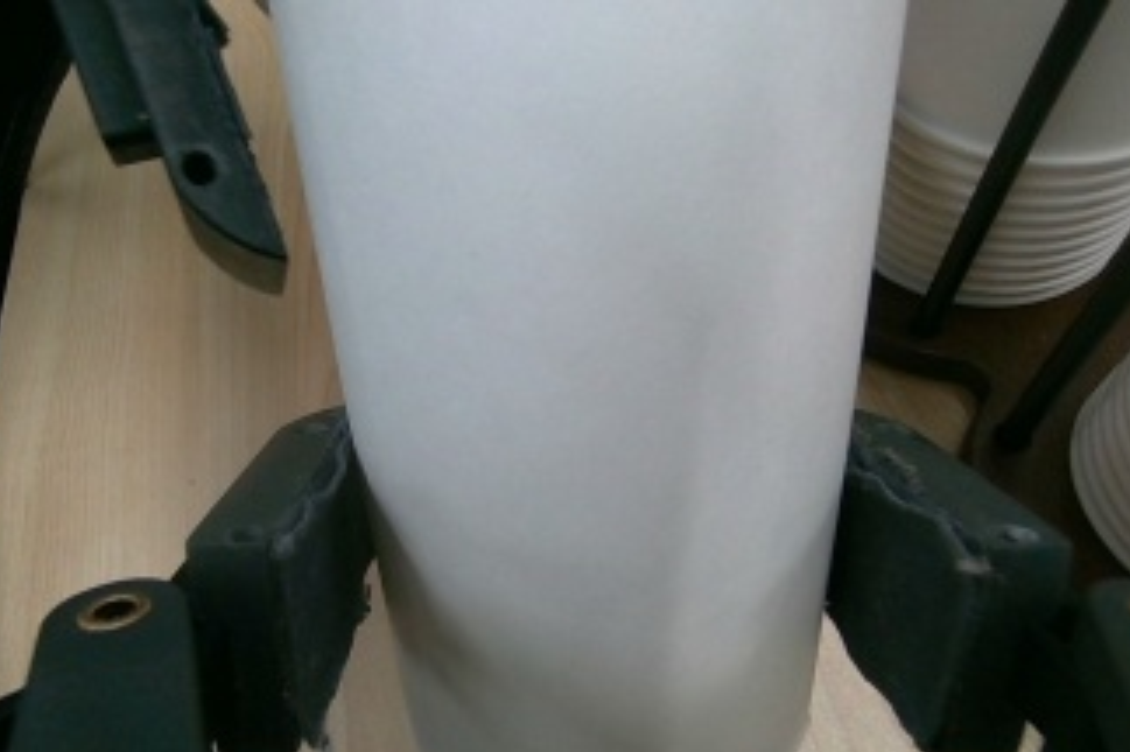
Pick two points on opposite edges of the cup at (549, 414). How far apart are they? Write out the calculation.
Actual size: about 5.2 cm
Edges: (348, 414), (851, 414)
Size in the image = 851 - 348 = 503 px
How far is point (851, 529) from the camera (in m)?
0.085
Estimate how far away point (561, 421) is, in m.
0.067
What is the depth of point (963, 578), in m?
0.067
